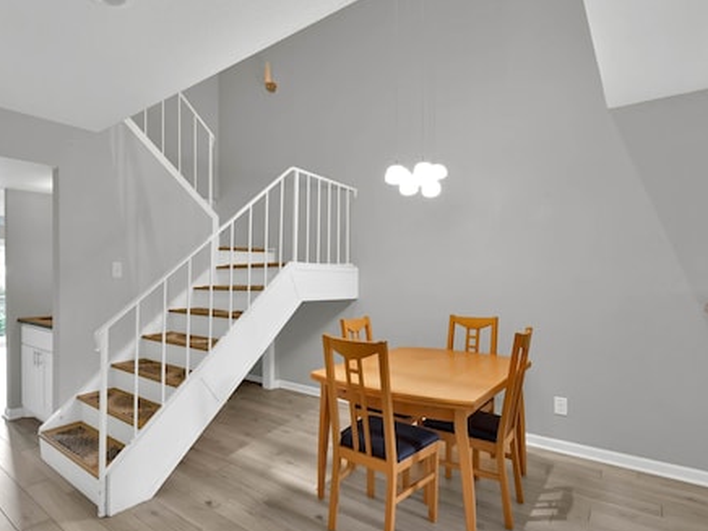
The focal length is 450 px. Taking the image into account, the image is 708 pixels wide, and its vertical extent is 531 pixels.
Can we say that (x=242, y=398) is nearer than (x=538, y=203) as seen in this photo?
No

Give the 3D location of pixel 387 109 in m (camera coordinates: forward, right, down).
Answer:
(4.05, 0.26, -1.37)

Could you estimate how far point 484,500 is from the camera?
2472 millimetres

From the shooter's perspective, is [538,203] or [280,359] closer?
[538,203]

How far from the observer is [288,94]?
4.70m

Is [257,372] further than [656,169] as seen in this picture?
Yes

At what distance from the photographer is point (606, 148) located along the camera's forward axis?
3127 mm

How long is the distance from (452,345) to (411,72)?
230 centimetres

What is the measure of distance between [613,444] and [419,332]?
4.76 feet

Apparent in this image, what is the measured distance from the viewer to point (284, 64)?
15.6 ft

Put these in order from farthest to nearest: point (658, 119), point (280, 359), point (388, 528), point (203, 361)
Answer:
point (280, 359), point (658, 119), point (203, 361), point (388, 528)

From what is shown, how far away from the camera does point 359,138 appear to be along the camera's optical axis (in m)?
4.21

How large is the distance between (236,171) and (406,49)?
2.26 m

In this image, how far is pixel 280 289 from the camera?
123 inches

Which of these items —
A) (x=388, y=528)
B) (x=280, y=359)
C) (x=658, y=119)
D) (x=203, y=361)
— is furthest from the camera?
(x=280, y=359)

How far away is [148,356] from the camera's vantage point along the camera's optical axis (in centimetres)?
316

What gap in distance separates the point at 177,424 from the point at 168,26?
6.50 feet

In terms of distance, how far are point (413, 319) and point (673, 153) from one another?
199 cm

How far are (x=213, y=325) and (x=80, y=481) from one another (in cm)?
123

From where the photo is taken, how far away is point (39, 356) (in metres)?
3.17

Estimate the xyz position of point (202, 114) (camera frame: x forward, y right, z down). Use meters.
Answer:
(5.06, -1.80, -1.76)

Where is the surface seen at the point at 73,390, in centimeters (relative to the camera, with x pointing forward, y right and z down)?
(291, -200, 89)

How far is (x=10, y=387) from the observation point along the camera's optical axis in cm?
332
